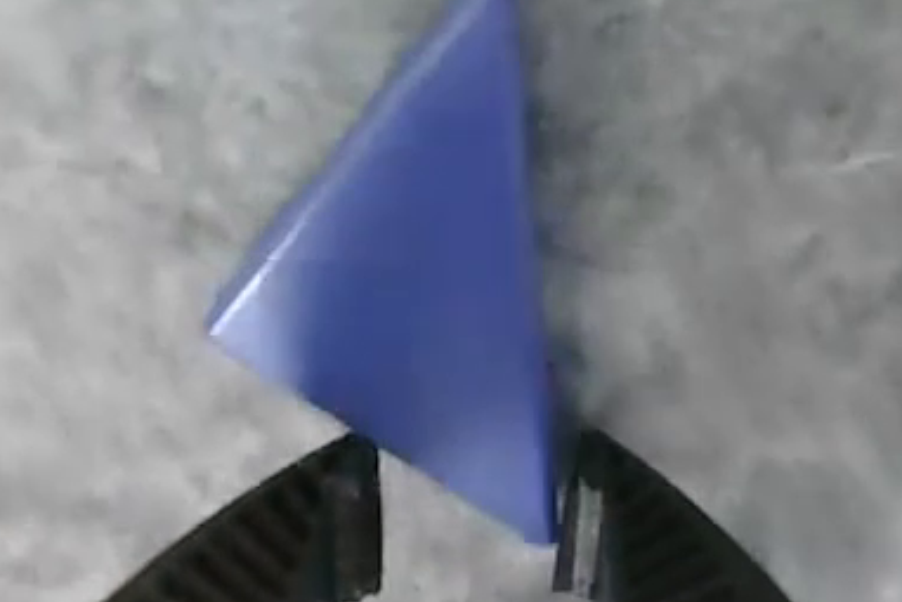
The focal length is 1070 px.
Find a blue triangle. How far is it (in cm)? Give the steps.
Position in the image: (407, 301)
Edges: (224, 286), (540, 259)
Size in pixels = √((540 - 224)² + (286 - 259)²) = 317 px
Physical size ≈ 3.3 cm
Distance from the camera = focal length · physical size / size in pixels = 1070 · 3.3 / 317 = 11.1 cm
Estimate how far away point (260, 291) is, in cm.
11.0
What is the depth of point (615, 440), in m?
0.123
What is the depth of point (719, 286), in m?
0.111
